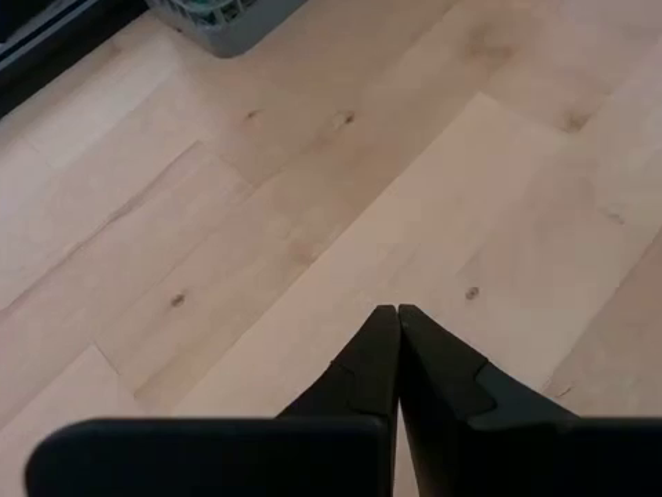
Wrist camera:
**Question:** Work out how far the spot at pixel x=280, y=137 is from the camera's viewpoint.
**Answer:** 22.1 centimetres.

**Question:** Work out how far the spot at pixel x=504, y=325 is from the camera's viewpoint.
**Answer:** 15.8 centimetres.

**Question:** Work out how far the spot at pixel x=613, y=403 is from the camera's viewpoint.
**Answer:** 13.9 centimetres.

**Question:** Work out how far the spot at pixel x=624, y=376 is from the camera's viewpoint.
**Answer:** 14.2 centimetres.

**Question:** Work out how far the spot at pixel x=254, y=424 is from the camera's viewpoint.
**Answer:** 3.6 centimetres.

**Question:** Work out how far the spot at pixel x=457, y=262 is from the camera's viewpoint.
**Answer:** 17.2 centimetres.

